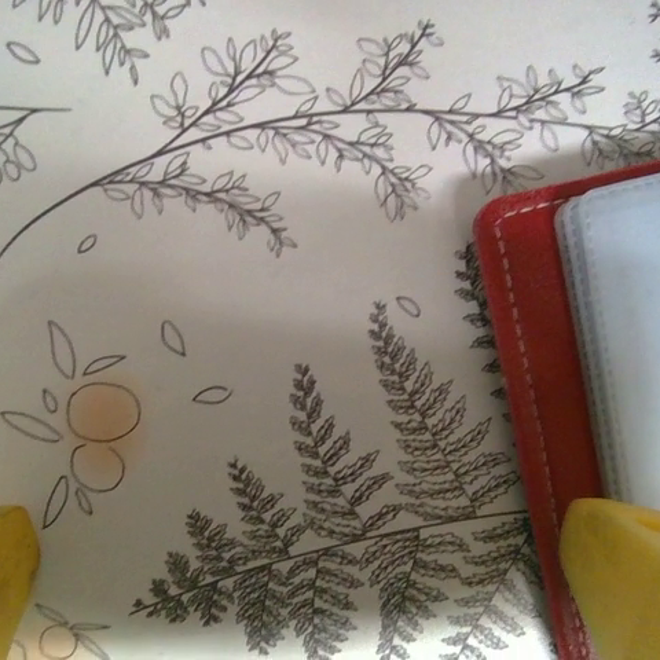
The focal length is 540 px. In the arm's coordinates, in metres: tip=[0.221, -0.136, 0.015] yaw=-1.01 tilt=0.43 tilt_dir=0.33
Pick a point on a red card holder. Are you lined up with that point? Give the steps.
Red card holder: pixel (517, 244)
Going straight down, the gripper lands at: (295, 515)
Offset right in the image ~ 0.039 m
Offset up in the image ~ 0.049 m
Image right, in the arm's axes = (cos(yaw), sin(yaw)) = (cos(-1.01), sin(-1.01)) = (0.532, -0.847)
Image up, in the arm's axes = (-sin(yaw), cos(yaw)) = (0.847, 0.532)
Move = offset right * image right + offset up * image up = 0.039 * (0.532, -0.847) + 0.049 * (0.847, 0.532) = (0.062, -0.007) m
Goal = tip + move = (0.221, -0.136) + (0.062, -0.007) = (0.283, -0.143) m
Distance to move = sqrt(0.062**2 + (-0.007)**2) = 0.062 m
Lined up (within 0.02 m)? 0.062 >= 0.02, so no
